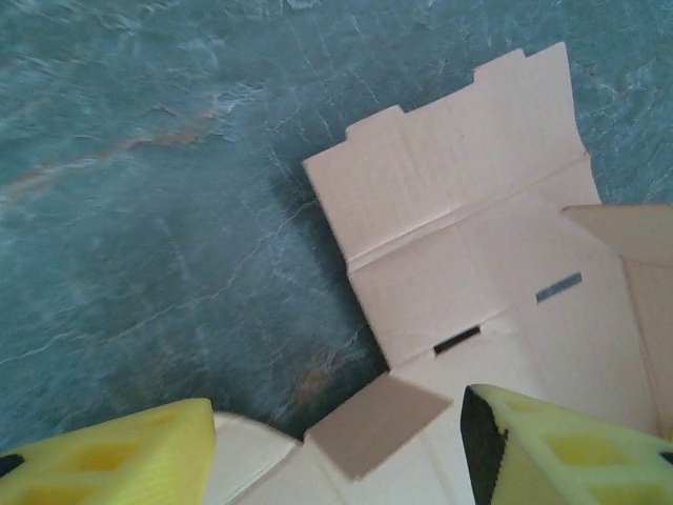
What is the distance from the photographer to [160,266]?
0.438 feet

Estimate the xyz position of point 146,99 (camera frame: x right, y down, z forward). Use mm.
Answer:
(-59, -49, 132)

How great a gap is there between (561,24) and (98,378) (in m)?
0.258

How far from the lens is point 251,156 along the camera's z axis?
0.145m

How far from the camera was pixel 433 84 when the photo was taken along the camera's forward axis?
17.7cm

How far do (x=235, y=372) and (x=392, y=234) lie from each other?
7.3cm

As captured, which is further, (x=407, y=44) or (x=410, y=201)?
(x=407, y=44)

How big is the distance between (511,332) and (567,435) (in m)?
0.101

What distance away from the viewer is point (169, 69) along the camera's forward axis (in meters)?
0.134

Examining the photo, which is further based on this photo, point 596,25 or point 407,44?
point 596,25

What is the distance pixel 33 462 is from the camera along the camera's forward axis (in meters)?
0.063

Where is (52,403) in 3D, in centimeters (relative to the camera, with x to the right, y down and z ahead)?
(-8.3, 4.5, 12.2)

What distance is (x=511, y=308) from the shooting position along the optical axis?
0.522 ft

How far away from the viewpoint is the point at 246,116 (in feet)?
0.474

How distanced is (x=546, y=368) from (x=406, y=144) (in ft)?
0.357

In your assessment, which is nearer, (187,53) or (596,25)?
(187,53)

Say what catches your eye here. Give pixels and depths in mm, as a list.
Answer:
- paper box (473,210): 146 mm

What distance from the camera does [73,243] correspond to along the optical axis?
0.124 meters
